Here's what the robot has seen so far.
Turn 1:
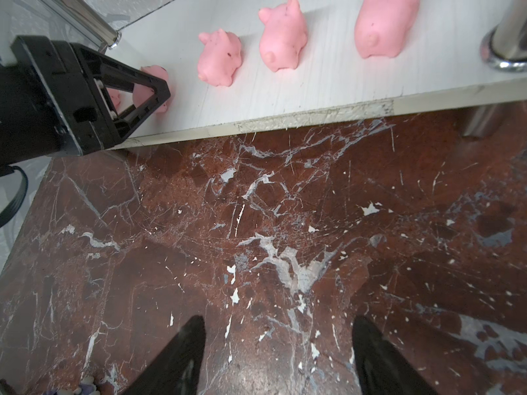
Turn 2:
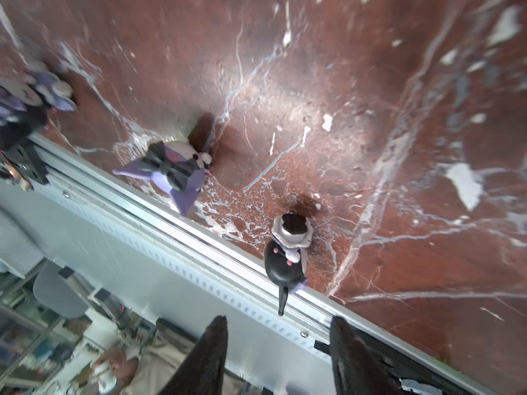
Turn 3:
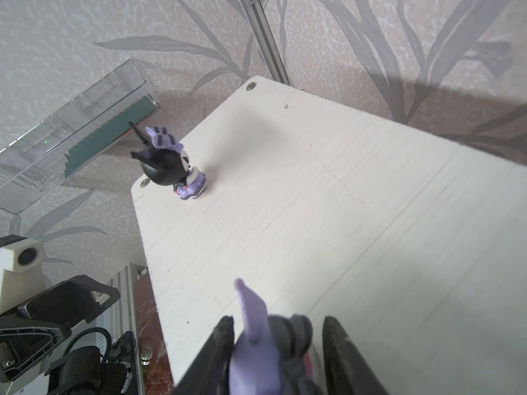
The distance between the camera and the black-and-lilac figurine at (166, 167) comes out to 16.9 centimeters.
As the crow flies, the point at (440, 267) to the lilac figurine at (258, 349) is 8.5 centimeters.
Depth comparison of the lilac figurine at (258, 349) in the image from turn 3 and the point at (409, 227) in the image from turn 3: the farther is the point at (409, 227) in the image from turn 3.
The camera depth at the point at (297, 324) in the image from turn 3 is 8.1 centimeters.
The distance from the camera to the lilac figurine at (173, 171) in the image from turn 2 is 13.3 centimeters.
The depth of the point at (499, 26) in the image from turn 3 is 22.0 centimeters.
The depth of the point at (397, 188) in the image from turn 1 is 16.9 centimeters.
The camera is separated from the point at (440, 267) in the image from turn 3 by 9.4 centimeters.
